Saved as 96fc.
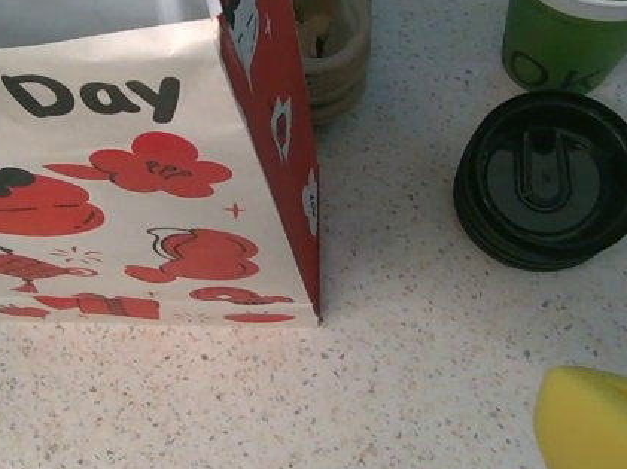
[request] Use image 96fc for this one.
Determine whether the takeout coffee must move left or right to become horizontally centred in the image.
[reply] left
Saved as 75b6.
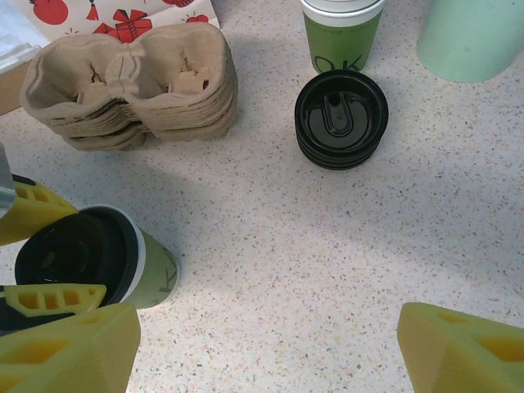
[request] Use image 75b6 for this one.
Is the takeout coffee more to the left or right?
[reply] left
